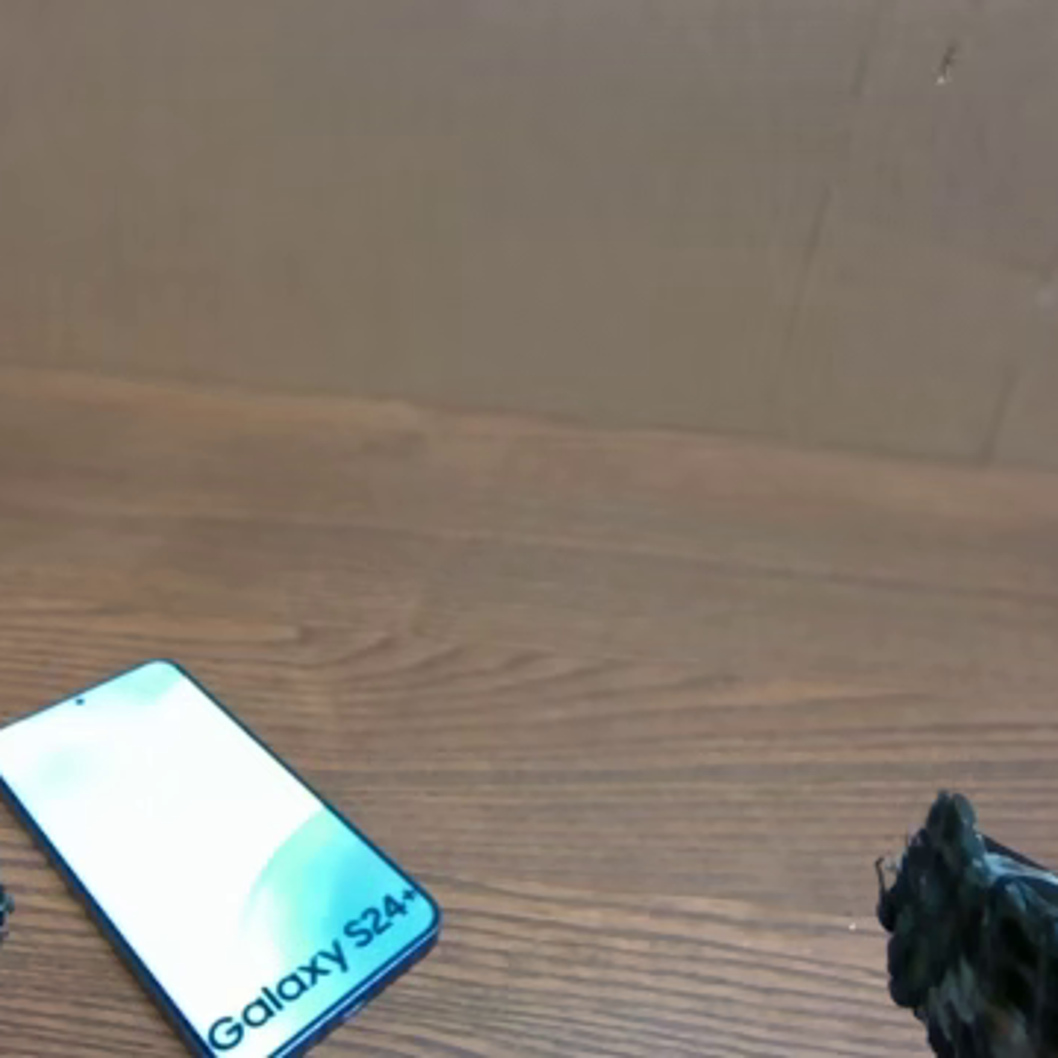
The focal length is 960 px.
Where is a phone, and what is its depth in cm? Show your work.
Position in the image: (263, 915)
Opposite edges: (103, 925), (298, 779)
Size in the image = sqrt((298 - 103)^2 + (925 - 779)^2) = 244 px
Physical size: about 7.2 cm
Depth = focal length * physical size / size in the image = 960 * 7.2 / 244 = 28.3 cm
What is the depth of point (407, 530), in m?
0.481
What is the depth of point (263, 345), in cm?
61.1
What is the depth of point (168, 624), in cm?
39.8
